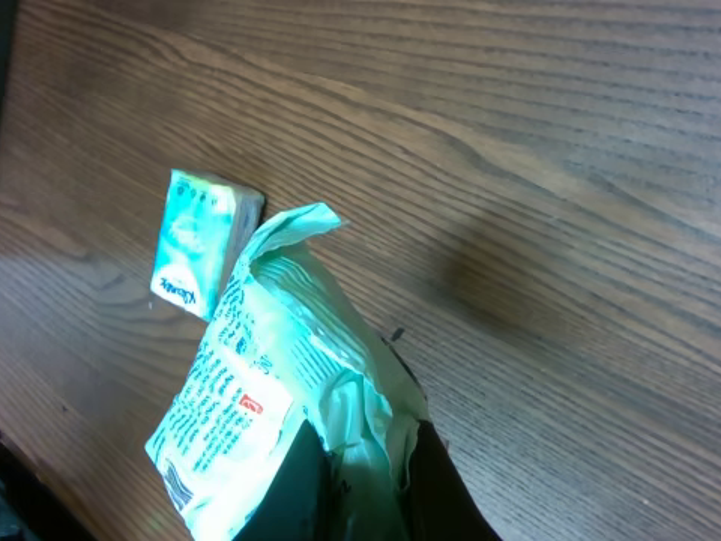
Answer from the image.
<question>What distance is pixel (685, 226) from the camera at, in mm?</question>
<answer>181 mm</answer>
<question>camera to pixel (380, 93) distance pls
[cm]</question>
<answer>24.0 cm</answer>
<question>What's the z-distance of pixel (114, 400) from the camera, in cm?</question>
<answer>35.6 cm</answer>
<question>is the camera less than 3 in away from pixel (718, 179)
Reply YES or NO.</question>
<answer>NO</answer>
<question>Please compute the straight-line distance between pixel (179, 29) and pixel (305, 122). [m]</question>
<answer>0.114 m</answer>
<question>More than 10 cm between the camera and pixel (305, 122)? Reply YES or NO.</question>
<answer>YES</answer>
